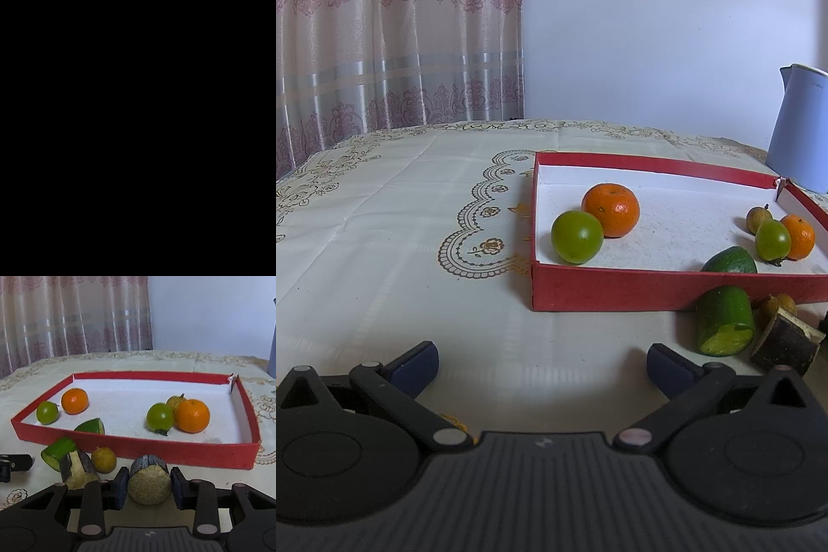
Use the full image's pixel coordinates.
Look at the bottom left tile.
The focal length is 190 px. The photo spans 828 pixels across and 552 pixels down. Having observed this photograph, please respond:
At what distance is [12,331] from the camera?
0.75 meters

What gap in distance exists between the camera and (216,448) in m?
0.17

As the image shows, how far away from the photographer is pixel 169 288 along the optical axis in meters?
1.06

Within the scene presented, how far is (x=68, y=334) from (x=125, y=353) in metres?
0.55

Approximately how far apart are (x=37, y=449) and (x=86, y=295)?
3.222 ft

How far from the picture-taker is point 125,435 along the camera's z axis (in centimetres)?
24.3

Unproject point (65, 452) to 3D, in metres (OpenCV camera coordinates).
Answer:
(-0.074, 0.038, 0.188)

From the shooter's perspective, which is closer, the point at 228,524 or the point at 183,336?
the point at 228,524

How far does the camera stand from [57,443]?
7.68 inches

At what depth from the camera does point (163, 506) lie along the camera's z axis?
15.0cm

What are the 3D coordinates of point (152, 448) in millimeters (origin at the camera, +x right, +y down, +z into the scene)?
(13, 32, 184)

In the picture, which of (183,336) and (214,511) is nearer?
(214,511)

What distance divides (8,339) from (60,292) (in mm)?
388

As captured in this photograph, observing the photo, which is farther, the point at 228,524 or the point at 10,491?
the point at 10,491

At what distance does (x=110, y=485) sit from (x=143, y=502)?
0.04 metres

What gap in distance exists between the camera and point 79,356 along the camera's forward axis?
2.340ft

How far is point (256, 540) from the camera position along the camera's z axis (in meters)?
0.04
